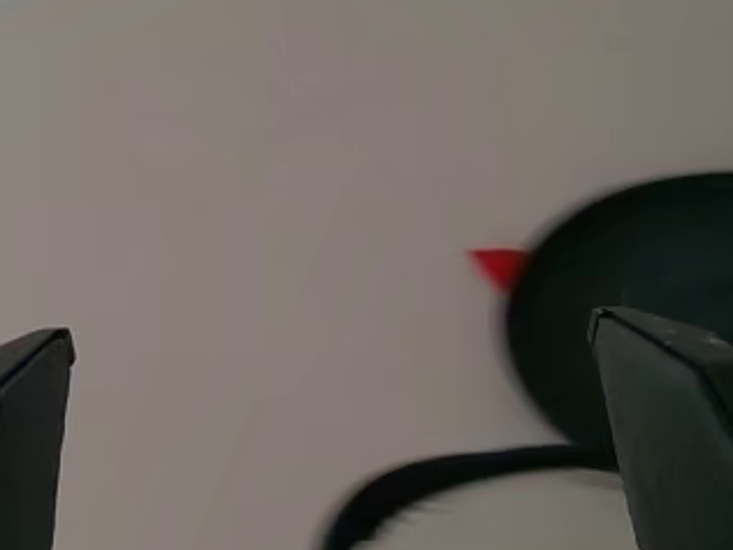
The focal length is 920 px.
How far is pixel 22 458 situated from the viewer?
0.321 feet

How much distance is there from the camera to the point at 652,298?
1.185ft

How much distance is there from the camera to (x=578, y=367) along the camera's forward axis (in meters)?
0.339

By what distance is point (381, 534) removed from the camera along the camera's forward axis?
0.977ft

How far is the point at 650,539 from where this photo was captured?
0.340 ft

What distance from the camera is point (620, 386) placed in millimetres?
114

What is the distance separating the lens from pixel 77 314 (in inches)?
16.75
